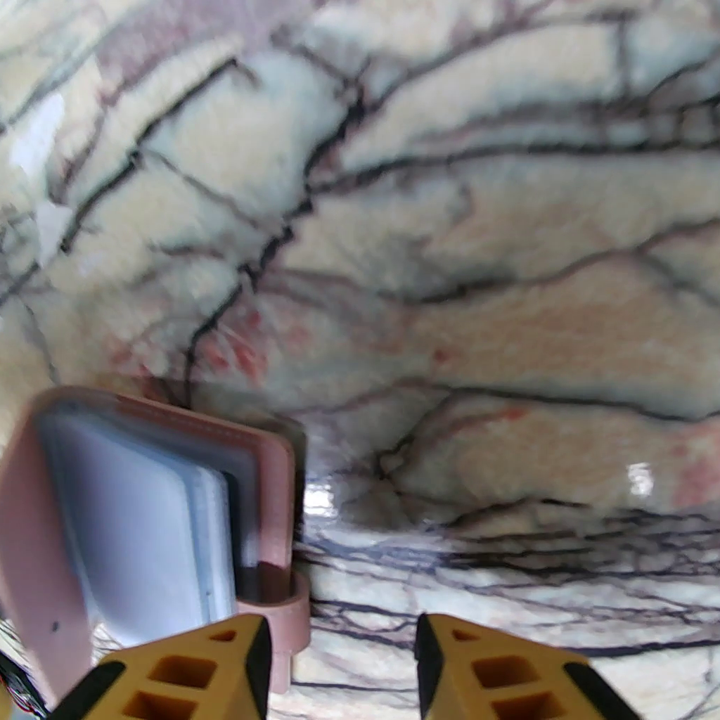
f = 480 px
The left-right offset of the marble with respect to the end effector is 3.2 cm to the right.
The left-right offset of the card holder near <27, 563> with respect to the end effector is 8.9 cm to the left.
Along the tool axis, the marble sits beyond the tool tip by 3.0 cm.
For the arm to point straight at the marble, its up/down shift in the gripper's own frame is 6.3 cm up.
